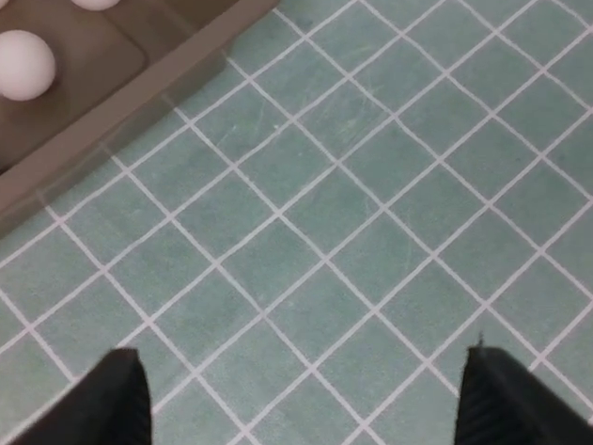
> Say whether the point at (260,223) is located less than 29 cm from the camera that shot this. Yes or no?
no
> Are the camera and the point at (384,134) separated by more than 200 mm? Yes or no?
yes
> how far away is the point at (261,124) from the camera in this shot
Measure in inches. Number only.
20.0
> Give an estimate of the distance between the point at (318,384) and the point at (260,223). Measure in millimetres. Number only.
96
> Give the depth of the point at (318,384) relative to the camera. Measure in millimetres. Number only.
445
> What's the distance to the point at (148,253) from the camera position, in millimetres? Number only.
467
